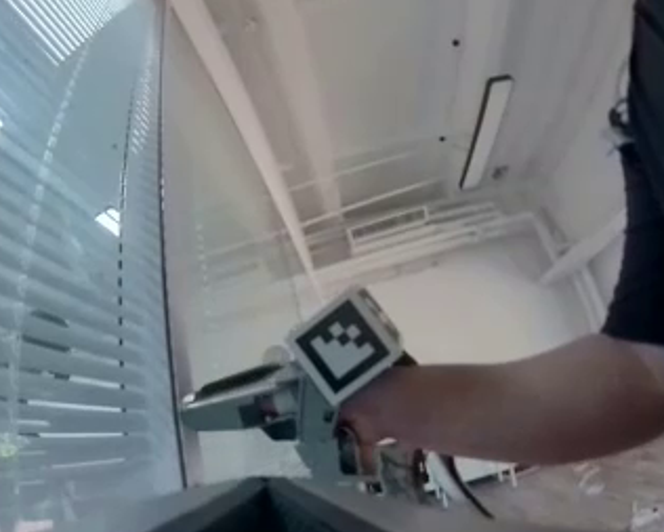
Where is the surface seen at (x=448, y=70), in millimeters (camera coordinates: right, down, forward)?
(967, -1539, 2424)

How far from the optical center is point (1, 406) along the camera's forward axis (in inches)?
4.39

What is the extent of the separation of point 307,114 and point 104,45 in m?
2.335

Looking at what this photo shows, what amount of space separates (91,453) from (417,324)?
11.181 ft

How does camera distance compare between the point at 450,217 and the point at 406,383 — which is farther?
the point at 450,217

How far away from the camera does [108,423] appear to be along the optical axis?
0.191 metres

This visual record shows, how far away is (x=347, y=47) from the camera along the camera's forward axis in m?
2.122

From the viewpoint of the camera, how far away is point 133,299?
0.278 meters

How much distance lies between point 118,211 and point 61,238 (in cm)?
9.9

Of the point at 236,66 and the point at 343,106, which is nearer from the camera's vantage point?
the point at 236,66

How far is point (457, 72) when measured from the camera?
2448 millimetres

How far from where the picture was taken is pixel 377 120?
8.967 feet

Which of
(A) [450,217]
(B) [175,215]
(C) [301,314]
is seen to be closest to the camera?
(B) [175,215]

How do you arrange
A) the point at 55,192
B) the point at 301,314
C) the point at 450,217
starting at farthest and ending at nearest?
the point at 450,217 → the point at 301,314 → the point at 55,192

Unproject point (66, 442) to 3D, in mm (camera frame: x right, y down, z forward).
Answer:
(-181, 121, 147)

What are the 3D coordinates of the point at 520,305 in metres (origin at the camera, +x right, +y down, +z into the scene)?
(2.026, 0.367, 3.333)

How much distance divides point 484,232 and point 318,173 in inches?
70.93

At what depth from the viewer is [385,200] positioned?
3.541 metres

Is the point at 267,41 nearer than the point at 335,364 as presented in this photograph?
No

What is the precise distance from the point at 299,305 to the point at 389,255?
2.054 m

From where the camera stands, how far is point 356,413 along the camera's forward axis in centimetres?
23.5

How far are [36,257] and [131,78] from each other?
40.3 cm

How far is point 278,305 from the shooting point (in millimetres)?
998
